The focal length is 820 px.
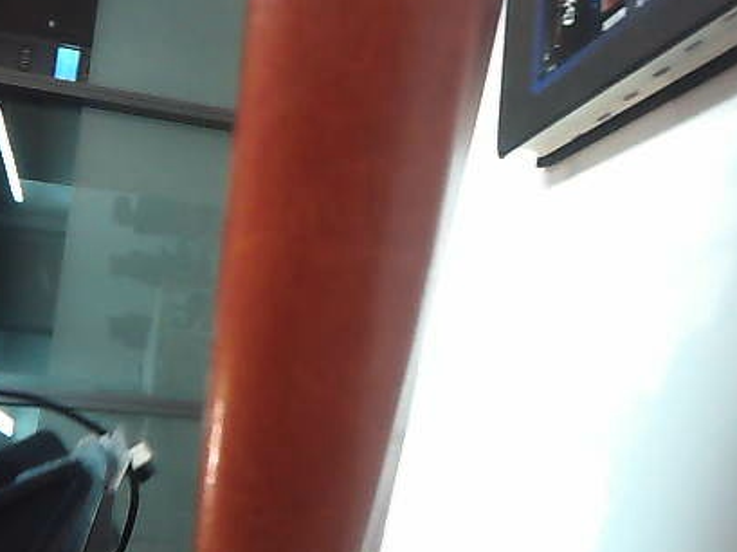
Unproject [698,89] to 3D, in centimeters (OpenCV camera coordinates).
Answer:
(10.3, -5.8, 26.7)

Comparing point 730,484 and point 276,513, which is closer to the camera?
point 276,513

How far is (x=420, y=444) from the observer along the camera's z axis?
454mm

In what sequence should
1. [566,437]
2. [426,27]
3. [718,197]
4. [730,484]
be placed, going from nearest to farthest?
[426,27]
[730,484]
[718,197]
[566,437]

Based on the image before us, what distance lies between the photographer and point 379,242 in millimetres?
67

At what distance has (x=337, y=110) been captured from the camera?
0.212 feet

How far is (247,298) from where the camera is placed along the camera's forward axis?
0.229ft

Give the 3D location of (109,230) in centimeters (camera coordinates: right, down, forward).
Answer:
(-94.6, -16.8, 296.1)

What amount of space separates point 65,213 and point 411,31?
3.139 m

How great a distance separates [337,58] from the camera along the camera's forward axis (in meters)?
0.064

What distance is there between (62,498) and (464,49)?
268 millimetres

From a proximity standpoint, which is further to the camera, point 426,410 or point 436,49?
point 426,410

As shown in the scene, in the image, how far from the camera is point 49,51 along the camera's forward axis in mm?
3158

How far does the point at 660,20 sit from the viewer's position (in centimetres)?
25.2

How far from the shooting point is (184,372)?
2872 millimetres

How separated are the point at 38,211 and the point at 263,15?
10.391 feet

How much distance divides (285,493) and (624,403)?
229 mm

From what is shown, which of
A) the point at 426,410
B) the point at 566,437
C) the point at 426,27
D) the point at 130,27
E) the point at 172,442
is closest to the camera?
the point at 426,27

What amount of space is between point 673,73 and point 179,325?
2.766 meters

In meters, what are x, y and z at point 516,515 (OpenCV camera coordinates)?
(0.061, 0.099, 0.340)

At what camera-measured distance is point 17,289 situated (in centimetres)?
291.0

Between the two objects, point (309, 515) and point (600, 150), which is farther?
point (600, 150)
